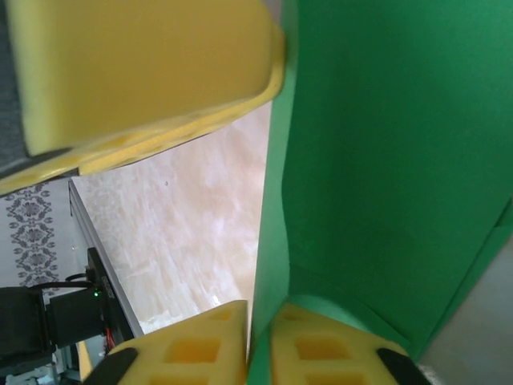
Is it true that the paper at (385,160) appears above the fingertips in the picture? Yes.
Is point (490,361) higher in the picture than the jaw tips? No.
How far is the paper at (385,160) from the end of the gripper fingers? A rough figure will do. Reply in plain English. Looks like 6 cm.
